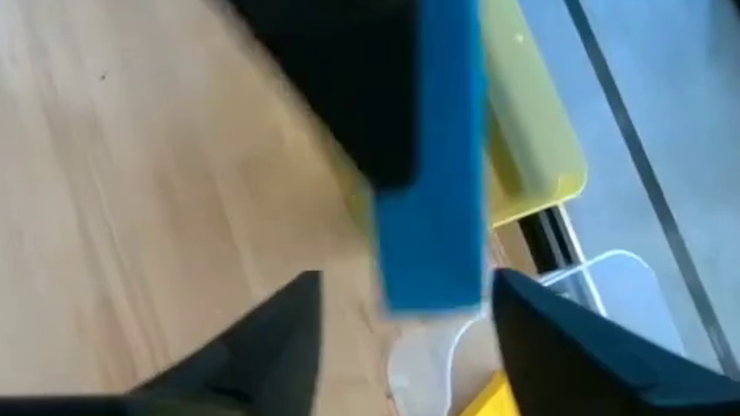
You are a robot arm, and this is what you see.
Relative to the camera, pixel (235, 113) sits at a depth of 29.4 centimeters.
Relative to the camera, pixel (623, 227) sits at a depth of 162.7 centimeters.
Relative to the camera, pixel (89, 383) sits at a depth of 23.2 centimeters.
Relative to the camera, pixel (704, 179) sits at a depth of 185.9 centimeters.
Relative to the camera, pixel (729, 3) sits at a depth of 223.4 centimeters.
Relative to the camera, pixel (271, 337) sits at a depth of 7.4 centimeters.
